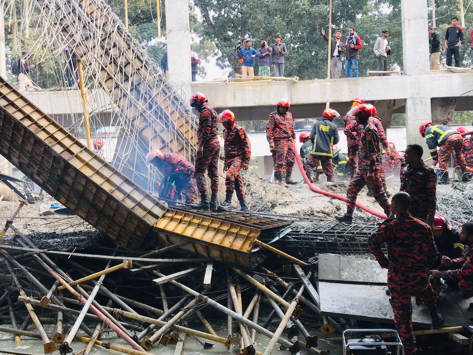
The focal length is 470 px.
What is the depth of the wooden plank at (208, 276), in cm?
582.4
